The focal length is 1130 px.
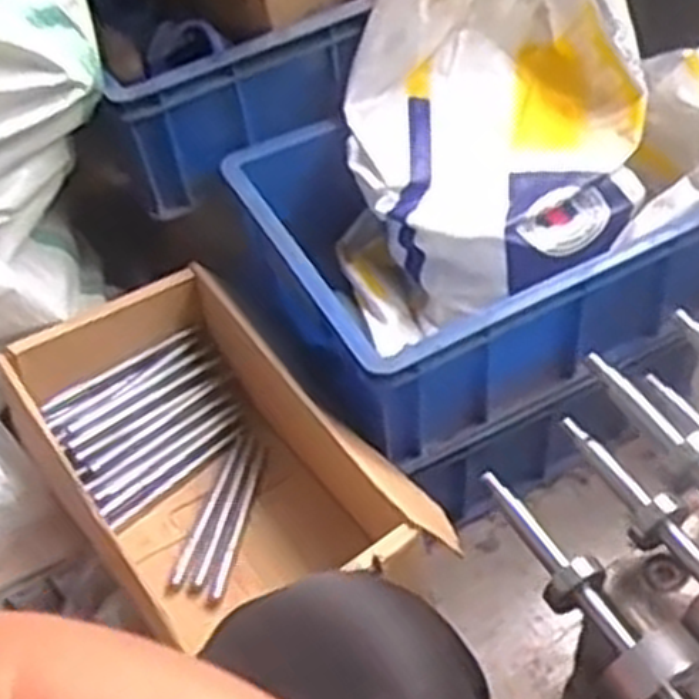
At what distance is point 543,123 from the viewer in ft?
3.293

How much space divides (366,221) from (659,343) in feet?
0.976

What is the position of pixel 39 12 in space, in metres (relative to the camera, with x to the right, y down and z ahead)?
(-0.228, -0.249, 0.863)

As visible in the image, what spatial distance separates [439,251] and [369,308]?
0.260ft

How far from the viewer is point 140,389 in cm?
102.7

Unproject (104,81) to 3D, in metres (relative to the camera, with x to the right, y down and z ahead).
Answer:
(-0.194, -0.213, 0.927)

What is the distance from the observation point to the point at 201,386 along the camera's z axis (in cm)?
103.7

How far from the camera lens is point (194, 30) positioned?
96.3 centimetres

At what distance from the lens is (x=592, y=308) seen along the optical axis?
92.5 centimetres

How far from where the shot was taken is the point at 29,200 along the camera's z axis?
0.963 m

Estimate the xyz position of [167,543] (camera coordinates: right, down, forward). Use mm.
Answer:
(-151, 163, 953)

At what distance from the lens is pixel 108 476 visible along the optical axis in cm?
98.2

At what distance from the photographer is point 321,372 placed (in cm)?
94.2

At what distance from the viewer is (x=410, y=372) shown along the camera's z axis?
0.860 m
